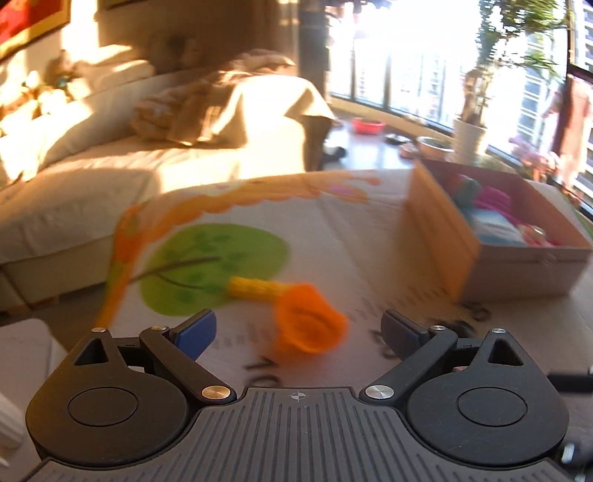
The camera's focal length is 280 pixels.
Which has the lower depth value, point (476, 277) or point (307, 233)?
point (476, 277)
is the camera less than 100cm away from point (375, 164)
Answer yes or no.
no
Quick one: how much further out is point (480, 89) than point (125, 334) in cm? Number only.
121.6
In terms of depth, which comes first from the camera: point (396, 118) or point (302, 70)?
point (302, 70)
